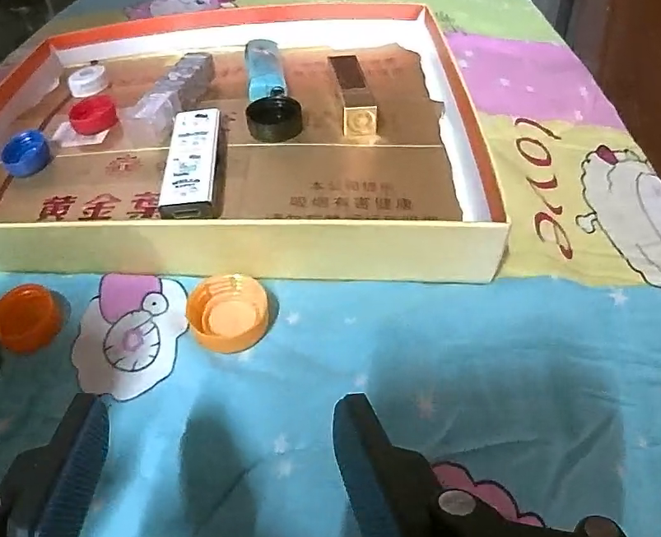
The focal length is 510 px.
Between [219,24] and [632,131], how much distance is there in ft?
2.397

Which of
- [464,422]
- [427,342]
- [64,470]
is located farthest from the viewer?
[427,342]

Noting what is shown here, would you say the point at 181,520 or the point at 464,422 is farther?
the point at 464,422

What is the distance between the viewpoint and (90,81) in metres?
0.311

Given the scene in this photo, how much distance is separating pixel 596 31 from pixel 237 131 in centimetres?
95.5

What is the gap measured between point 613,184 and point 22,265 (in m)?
0.305

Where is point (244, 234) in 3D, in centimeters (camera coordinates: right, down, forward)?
(-3.1, -1.2, 18.4)

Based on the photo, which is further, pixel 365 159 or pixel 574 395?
pixel 365 159

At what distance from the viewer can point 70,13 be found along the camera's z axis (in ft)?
1.596

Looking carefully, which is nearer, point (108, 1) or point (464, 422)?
point (464, 422)

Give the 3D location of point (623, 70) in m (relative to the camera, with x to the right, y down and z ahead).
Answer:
(0.546, -0.345, 0.758)

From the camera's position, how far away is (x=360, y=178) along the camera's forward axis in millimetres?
244

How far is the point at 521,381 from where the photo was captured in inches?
6.80

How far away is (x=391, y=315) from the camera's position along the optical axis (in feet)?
0.631

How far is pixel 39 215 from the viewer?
234mm

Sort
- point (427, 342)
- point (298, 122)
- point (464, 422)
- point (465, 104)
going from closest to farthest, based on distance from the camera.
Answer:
point (464, 422), point (427, 342), point (465, 104), point (298, 122)

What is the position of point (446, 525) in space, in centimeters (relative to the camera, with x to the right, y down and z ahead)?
(2.1, 4.2, 7.5)

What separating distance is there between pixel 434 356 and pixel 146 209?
149 mm

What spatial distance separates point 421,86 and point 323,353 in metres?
0.193

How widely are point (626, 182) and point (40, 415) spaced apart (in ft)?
1.000

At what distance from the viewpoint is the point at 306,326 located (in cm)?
18.9

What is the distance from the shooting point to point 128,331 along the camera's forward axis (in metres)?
0.187

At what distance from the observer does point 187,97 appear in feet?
0.914
